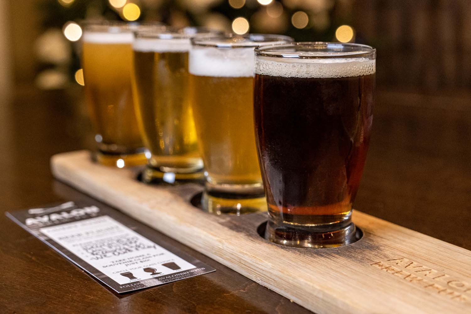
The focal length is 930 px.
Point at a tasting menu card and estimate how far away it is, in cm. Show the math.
Position in the image: (110, 245)
Opposite edges: (6, 213), (210, 272)
Apparent size = √((210 - 6)² + (272 - 213)²) = 212 px
Actual size ≈ 11.0 cm
Distance = focal length × actual size / apparent size = 930 × 11.0 / 212 = 48.3 cm
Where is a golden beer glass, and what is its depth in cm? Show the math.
Position in the image: (228, 120)
Opposite edges: (224, 36), (232, 213)
Apparent size = √((232 - 224)² + (213 - 36)²) = 177 px
Actual size ≈ 9.6 cm
Distance = focal length × actual size / apparent size = 930 × 9.6 / 177 = 50.4 cm
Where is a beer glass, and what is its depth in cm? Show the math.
Position in the image: (313, 137)
Opposite edges: (307, 247), (317, 42)
Apparent size = √((317 - 307)² + (247 - 42)²) = 205 px
Actual size ≈ 9.8 cm
Distance = focal length × actual size / apparent size = 930 × 9.8 / 205 = 44.5 cm
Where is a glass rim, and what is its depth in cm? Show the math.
Position in the image: (314, 53)
Opposite edges: (255, 51), (375, 50)
Apparent size = √((375 - 255)² + (51 - 50)²) = 120 px
Actual size ≈ 5.8 cm
Distance = focal length × actual size / apparent size = 930 × 5.8 / 120 = 45.0 cm
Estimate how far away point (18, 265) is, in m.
0.451
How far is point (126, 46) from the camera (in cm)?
62.0
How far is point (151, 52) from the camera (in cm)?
55.6
